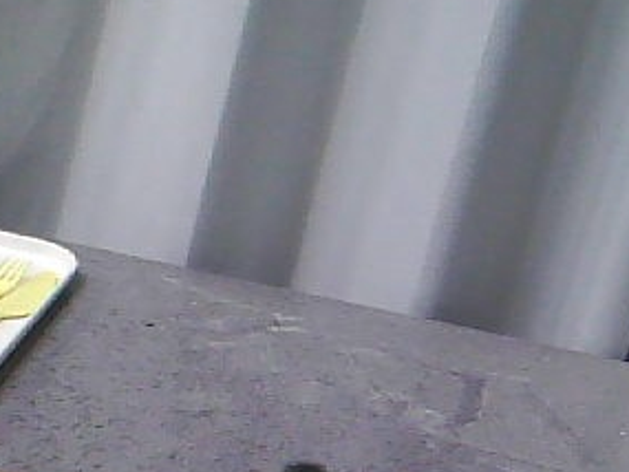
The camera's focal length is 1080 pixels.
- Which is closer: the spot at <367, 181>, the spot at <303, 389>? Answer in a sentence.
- Between the spot at <367, 181> and the spot at <303, 389>, the one closer to the camera is the spot at <303, 389>.
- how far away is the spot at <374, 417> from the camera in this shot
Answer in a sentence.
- The estimated depth of the spot at <374, 417> from the camera is 0.612 m.
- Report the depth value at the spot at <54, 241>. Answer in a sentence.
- The photo places the spot at <54, 241> at a depth of 0.792 m.
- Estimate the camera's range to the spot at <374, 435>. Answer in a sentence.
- Relative to the camera, the spot at <374, 435> sits at a depth of 0.592 m.
